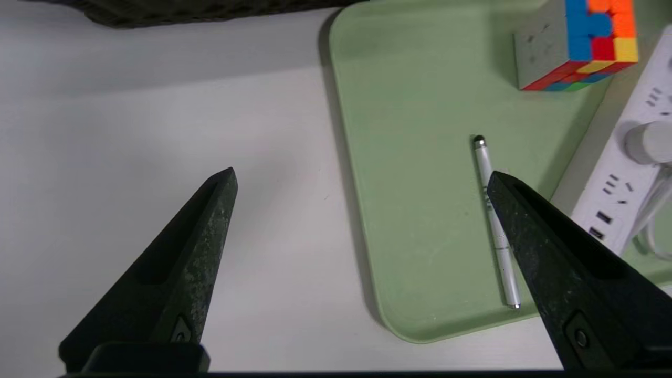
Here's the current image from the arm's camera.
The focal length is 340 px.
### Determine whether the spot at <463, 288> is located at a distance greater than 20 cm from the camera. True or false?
True

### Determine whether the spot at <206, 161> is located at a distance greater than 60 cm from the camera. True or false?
False

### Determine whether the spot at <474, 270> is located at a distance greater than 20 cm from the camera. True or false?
True

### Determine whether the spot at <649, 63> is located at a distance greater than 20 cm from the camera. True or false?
True

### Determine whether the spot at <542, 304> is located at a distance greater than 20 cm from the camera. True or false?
False

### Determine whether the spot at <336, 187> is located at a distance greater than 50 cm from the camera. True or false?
False

